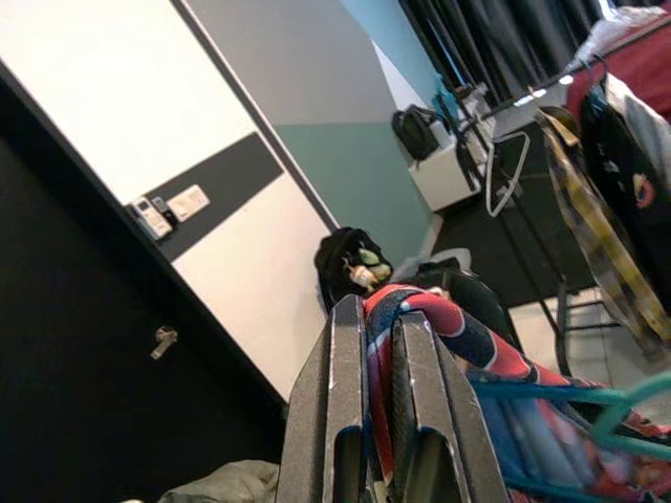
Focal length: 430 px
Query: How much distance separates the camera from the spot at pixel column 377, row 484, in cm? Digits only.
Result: 7.8
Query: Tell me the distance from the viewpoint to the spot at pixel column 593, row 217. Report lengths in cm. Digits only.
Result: 102.5
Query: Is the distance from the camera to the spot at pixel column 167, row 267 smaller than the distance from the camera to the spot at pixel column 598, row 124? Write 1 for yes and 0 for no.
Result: 0
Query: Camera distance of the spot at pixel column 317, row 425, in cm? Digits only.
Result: 7.0
